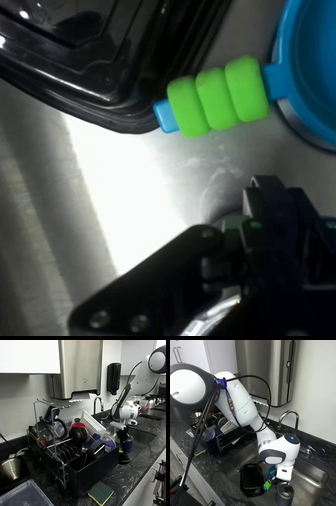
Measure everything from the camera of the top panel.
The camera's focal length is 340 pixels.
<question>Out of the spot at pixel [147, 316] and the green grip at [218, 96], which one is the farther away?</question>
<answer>the green grip at [218, 96]</answer>
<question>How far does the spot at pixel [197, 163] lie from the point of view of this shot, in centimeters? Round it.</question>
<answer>23 centimeters</answer>
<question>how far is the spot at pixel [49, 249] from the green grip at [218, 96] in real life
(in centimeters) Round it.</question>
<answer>17 centimeters</answer>
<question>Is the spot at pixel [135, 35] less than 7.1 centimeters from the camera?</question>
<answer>no</answer>
